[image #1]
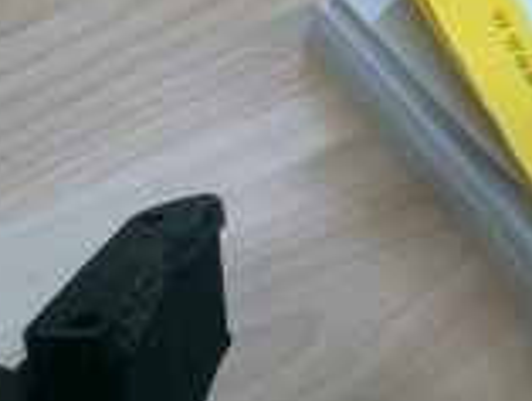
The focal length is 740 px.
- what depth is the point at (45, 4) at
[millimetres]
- 182 mm, roughly.
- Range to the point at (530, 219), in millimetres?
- Estimated at 143 mm.
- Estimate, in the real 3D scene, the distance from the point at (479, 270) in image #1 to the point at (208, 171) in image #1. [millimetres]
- Around 62 mm.
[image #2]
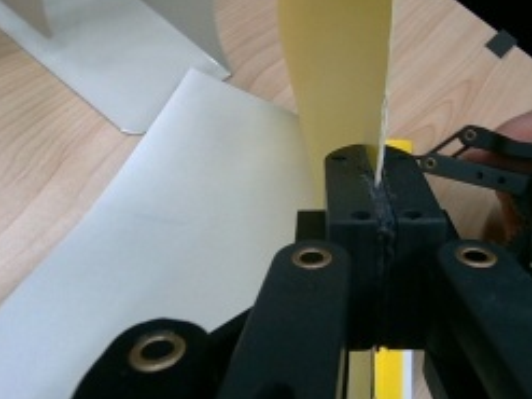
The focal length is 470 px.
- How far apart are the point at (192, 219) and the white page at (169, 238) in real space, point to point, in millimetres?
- They're about 17 mm apart.
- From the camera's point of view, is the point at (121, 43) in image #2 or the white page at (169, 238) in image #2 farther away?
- The point at (121, 43) in image #2 is the more distant one.
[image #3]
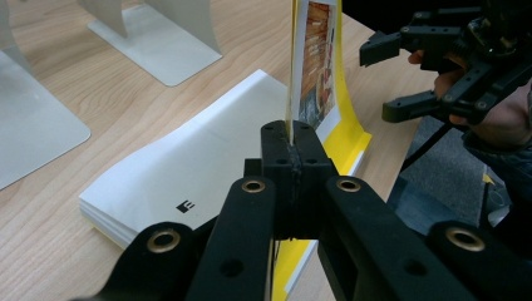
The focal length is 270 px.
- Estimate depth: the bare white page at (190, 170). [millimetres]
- Somewhere near 239 mm.
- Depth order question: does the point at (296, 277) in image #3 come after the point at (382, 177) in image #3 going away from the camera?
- No
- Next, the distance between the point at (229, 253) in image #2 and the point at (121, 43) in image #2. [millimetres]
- About 155 mm, straight-line.
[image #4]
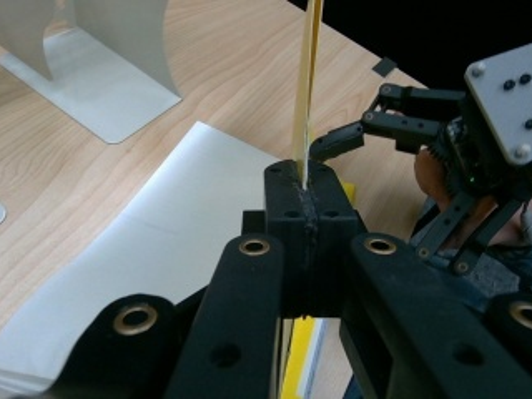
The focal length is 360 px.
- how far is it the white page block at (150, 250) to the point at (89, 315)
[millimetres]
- Straight line: 55 mm.
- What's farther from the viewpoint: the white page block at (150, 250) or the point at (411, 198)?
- The farther one is the point at (411, 198).
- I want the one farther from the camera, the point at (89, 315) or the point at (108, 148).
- The point at (108, 148) is the farther one.
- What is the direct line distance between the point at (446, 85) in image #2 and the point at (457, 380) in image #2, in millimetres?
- Roughly 349 mm.
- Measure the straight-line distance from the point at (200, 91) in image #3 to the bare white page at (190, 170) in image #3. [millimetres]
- Around 96 mm.
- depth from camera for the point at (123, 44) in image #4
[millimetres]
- It's about 337 mm away.
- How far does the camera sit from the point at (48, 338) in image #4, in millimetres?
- Close to 208 mm.
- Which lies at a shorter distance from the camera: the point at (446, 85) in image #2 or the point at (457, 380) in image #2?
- That would be the point at (457, 380) in image #2.
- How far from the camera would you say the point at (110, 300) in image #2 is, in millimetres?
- 230 mm from the camera.
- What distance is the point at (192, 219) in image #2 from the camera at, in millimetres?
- About 260 mm.
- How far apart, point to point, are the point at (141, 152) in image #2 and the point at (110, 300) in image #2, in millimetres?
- Estimated: 86 mm.
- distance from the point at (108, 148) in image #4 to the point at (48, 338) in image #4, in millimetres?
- Around 145 mm.
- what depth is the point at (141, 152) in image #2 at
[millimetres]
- It's roughly 274 mm from the lens.
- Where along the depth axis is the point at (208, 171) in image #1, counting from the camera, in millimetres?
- That's 162 mm.
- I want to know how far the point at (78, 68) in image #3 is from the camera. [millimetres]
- Close to 270 mm.
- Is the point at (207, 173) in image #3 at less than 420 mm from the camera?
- Yes
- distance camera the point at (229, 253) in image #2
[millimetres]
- Approximately 255 mm.
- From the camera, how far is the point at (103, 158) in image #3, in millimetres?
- The depth is 225 mm.
